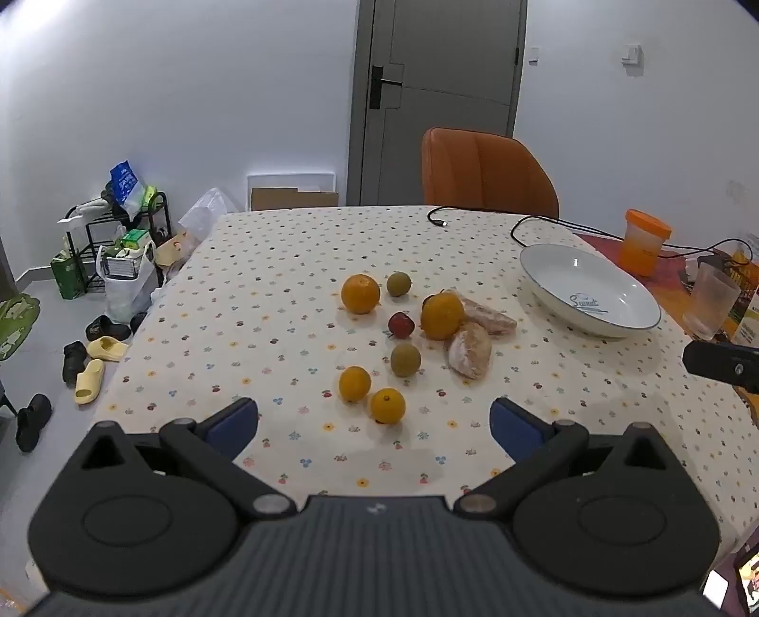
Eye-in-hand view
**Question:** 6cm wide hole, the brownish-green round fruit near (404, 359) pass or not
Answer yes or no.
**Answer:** Yes.

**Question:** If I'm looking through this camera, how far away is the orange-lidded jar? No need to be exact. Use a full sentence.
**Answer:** The depth of the orange-lidded jar is 49cm.

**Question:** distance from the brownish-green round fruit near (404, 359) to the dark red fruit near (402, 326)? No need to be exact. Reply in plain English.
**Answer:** Straight-line distance, the brownish-green round fruit near (404, 359) to the dark red fruit near (402, 326): 5cm.

